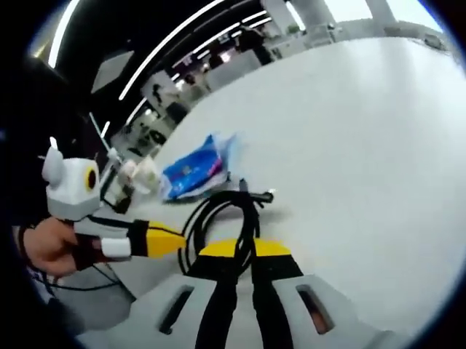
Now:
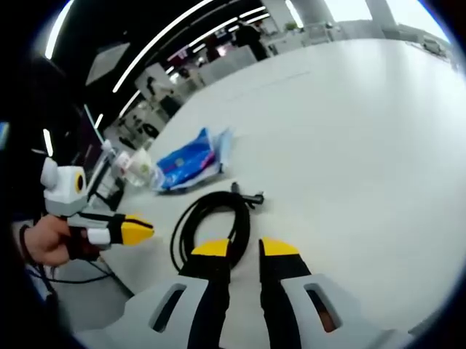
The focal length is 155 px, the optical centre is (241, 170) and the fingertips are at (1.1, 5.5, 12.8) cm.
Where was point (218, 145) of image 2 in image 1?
[226, 153]
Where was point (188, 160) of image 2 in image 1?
[196, 168]
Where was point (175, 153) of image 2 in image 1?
[182, 161]
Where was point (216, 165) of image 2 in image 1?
[224, 173]
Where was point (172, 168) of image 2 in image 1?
[179, 176]
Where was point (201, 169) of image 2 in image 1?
[208, 177]
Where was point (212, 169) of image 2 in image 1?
[220, 177]
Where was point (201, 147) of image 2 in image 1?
[208, 155]
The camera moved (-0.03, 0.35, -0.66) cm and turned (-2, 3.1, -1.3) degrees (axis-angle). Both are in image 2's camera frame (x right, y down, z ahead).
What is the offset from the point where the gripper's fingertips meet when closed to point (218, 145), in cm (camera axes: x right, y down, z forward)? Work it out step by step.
Same point in image 1: (226, 153)
Lens distortion: small
Without the rotation = (226, 153) rotated by (2, -3.1, 1.3) degrees = (218, 147)
Shift in y = 147 - 145 = 2 px, too small to triangulate
Depth: about 24.2 cm
Right of the camera = (x - centre x) * depth / focal length = (218 - 241) * 24.2 / 155 = -3.6 cm
Down from the camera = (y - centre y) * depth / focal length = (145 - 170) * 24.2 / 155 = -3.9 cm
From the fingertips = (right, down, depth) - fingertips = (-3.6, -3.9, 24.2) - (1.1, 5.5, 12.8) = (-4.7, -9.4, 11.4) cm
Would the fingertips close on that exact spot? no
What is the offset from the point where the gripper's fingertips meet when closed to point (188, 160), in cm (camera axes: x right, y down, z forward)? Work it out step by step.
Same point in image 1: (196, 168)
Lens distortion: small
Without the rotation = (196, 168) rotated by (2, -3.1, 1.3) degrees = (187, 161)
Shift in x = 187 - 188 = -1 px, too small to triangulate
Depth: about 28.4 cm
Right of the camera: about -10.0 cm
Down from the camera: about -1.9 cm
From the fingertips = (right, down, depth) - fingertips = (-10.0, -1.9, 28.4) - (1.1, 5.5, 12.8) = (-11.1, -7.4, 15.6) cm
Would the fingertips close on that exact spot? no
